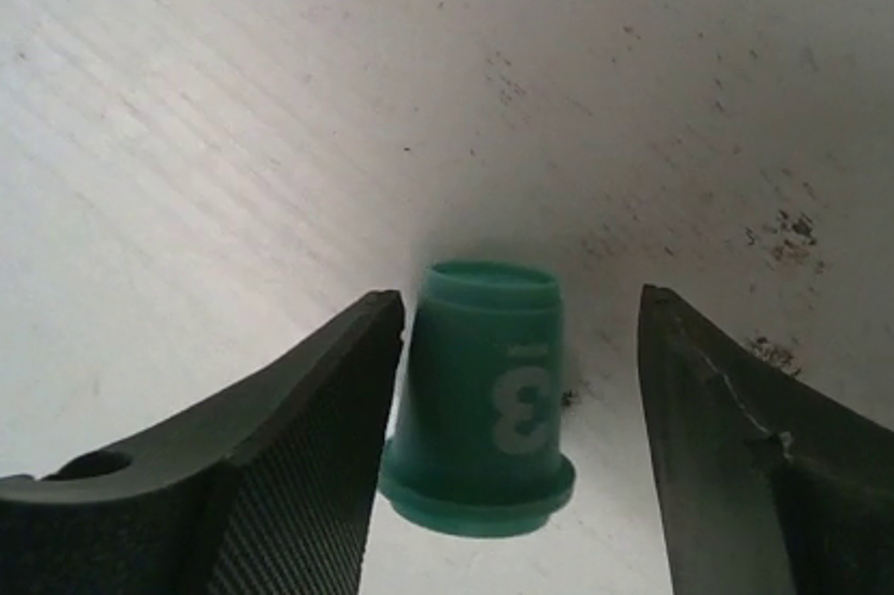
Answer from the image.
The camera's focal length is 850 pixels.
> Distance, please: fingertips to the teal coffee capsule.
18 millimeters
